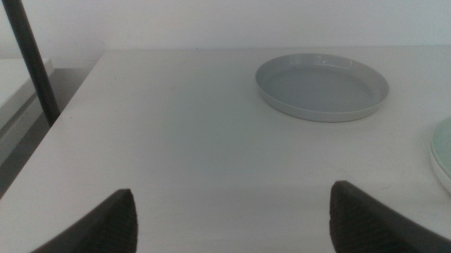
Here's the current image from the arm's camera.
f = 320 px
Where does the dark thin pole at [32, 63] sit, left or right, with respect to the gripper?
left
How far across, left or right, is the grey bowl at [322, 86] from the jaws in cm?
14.5 centimetres right
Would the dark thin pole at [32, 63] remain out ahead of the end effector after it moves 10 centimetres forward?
yes
